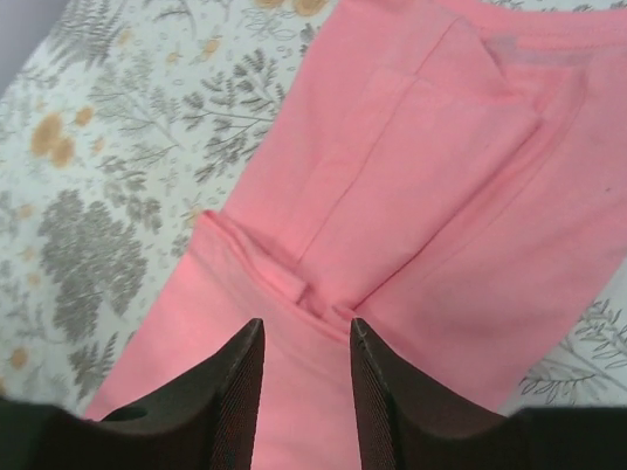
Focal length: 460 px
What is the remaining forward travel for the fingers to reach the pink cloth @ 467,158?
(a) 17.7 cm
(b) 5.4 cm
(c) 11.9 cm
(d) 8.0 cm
c
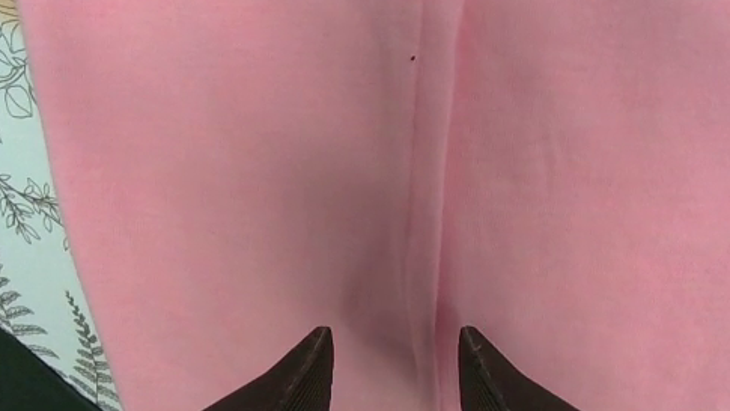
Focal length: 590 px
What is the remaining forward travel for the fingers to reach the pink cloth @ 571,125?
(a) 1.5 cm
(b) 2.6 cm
b
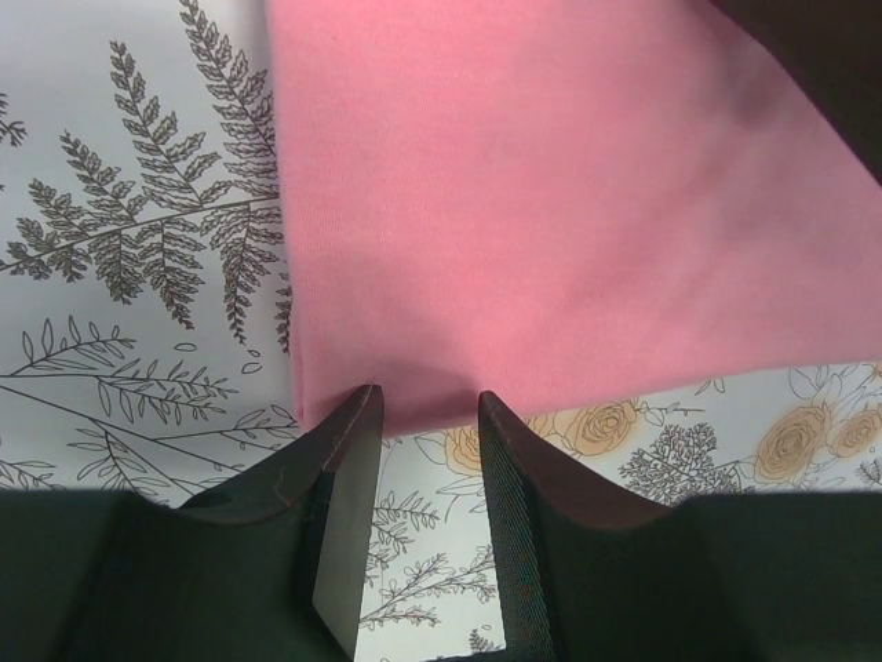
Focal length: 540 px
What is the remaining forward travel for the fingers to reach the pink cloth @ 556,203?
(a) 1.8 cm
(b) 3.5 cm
b
